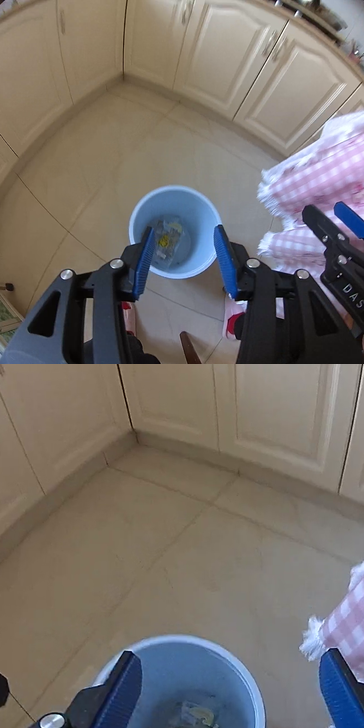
What's the camera depth reading for the surface at [117, 411]?
A. 213.3 cm
B. 118.0 cm
C. 385.4 cm
B

I'd like the distance from the camera to the surface at [231, 377].
A. 160.1 cm
B. 84.1 cm
C. 581.0 cm
D. 305.0 cm
B

Could you estimate how far the surface at [21, 480] is from the camera?
A. 155.7 cm
B. 98.2 cm
C. 246.8 cm
B

How far is the surface at [343, 624] from where the picture was taken?
A. 40.9 cm
B. 12.0 cm
C. 22.1 cm
C

Which object, the surface at [340, 428] or the surface at [94, 604], has more distance to the camera?
A. the surface at [94, 604]
B. the surface at [340, 428]
A

Please tell me the depth of the surface at [171, 506] as seen from the camera.
A. 106.2 cm
B. 53.7 cm
A

So how far is the surface at [231, 377] from the surface at [21, 480]?
A. 70.4 cm
B. 153.9 cm
C. 32.2 cm
A

